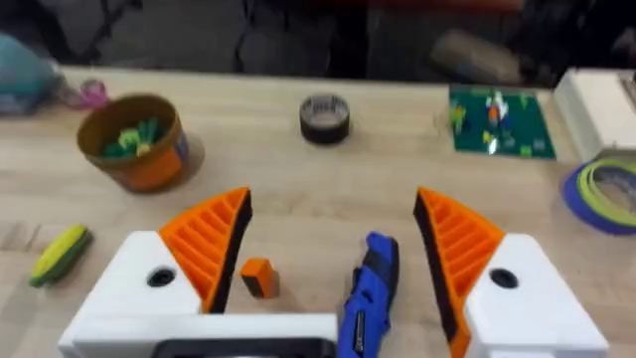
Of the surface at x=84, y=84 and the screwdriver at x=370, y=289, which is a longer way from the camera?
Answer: surface at x=84, y=84
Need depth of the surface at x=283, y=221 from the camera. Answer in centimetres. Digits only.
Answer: 53.5
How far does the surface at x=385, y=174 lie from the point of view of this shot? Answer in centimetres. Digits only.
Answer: 58.3
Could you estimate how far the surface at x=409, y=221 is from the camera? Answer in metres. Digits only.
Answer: 0.532
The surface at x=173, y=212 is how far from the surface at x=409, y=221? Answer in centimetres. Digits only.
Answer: 35.3
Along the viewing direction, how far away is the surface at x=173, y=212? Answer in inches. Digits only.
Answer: 21.5
